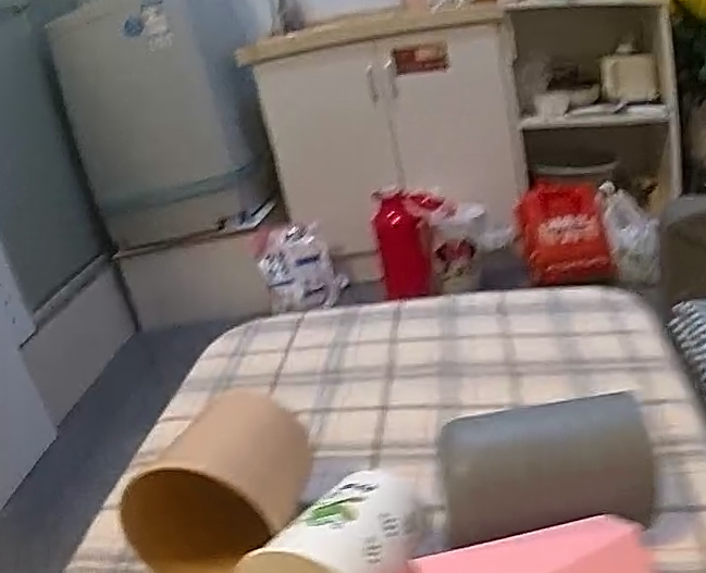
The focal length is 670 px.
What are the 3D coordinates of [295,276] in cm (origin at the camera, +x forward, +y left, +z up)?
(195.3, 16.6, 3.0)

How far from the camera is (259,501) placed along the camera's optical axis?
0.964 ft

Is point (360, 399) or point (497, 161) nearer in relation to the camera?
point (360, 399)

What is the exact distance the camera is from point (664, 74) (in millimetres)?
1824

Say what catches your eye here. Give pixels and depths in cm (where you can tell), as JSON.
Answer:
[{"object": "printed paper cup", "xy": [341, 550], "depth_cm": 25.2}, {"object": "grey cup", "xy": [542, 463], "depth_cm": 28.7}, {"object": "brown cup", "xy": [215, 496]}]

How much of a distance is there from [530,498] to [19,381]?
1524 mm

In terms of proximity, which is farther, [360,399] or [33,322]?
[33,322]

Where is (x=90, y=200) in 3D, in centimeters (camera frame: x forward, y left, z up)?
(204.7, 82.6, 31.1)

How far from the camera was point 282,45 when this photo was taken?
1.855m

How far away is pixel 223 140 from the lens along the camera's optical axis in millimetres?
1897

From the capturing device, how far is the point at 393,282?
175.2 centimetres

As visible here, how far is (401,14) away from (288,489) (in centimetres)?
170.8

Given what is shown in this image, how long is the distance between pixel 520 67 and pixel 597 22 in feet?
0.994

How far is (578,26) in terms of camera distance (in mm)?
1931

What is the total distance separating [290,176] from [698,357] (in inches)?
55.72

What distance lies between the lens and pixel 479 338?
0.533 metres

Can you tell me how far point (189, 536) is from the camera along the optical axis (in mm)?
348

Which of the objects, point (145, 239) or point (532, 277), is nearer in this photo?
point (532, 277)
